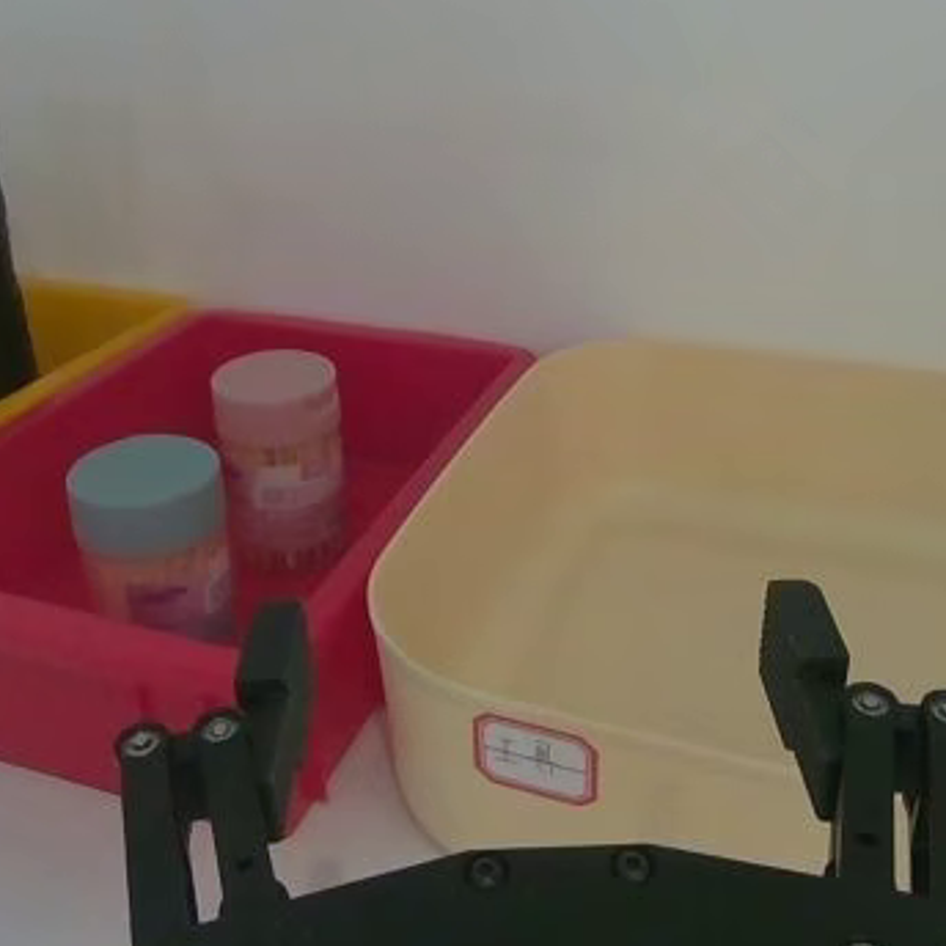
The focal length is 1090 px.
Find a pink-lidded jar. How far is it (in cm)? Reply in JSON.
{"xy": [279, 413], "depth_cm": 41.2}
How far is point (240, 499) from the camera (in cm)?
42.8
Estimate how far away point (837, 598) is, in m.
0.43
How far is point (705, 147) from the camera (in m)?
0.45
